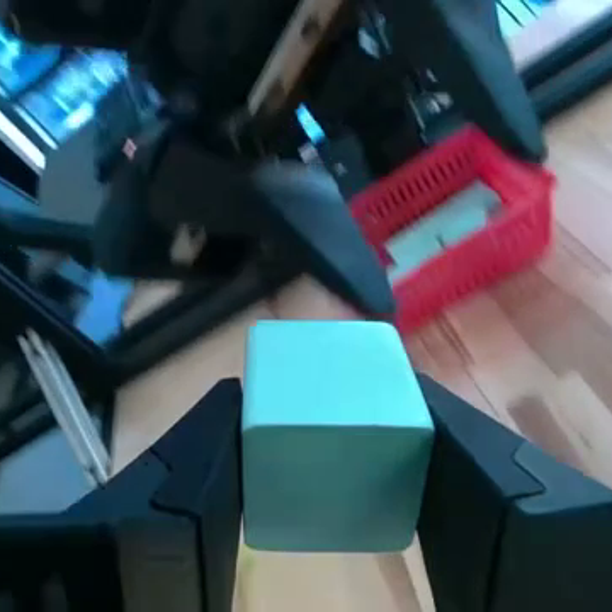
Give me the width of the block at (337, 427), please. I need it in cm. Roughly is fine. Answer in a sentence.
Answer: To grasp the block at (337, 427), the gripper must open about 3 cm.
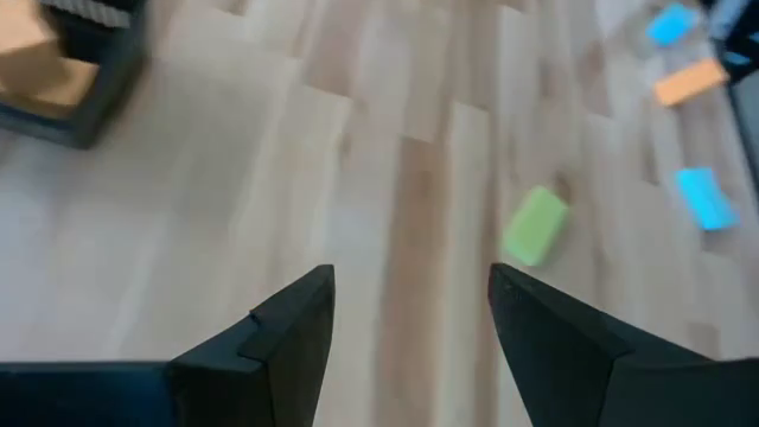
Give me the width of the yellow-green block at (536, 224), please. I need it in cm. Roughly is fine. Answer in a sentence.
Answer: To grasp the yellow-green block at (536, 224), the gripper must open about 4 cm.
